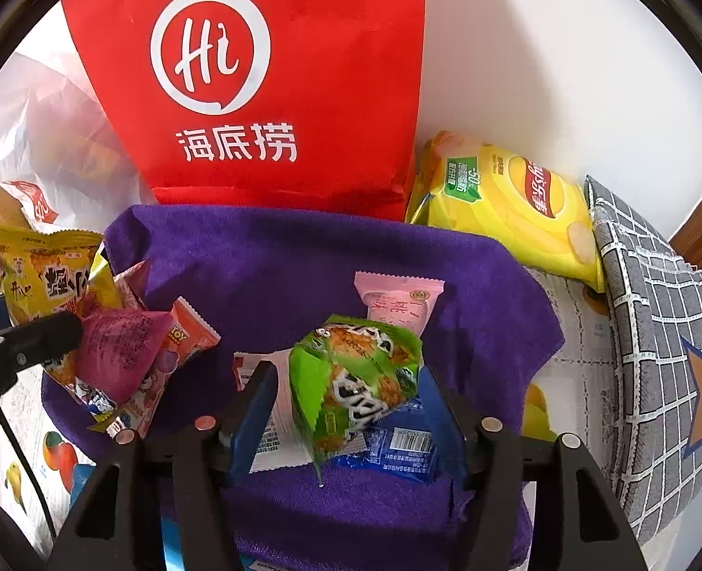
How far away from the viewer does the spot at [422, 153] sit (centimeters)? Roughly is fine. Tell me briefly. Along the camera's viewing axis, the spot at [422, 153] is 23 centimeters out.
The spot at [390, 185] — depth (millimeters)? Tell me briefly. The spot at [390, 185] sits 162 millimeters from the camera.
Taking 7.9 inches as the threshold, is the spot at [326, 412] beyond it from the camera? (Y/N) N
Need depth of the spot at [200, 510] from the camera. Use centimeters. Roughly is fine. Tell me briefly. Measured from the camera, the spot at [200, 510] is 4 centimeters away.
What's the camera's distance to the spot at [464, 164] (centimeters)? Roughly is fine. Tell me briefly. The spot at [464, 164] is at a depth of 19 centimeters.
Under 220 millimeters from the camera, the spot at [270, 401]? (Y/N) Y
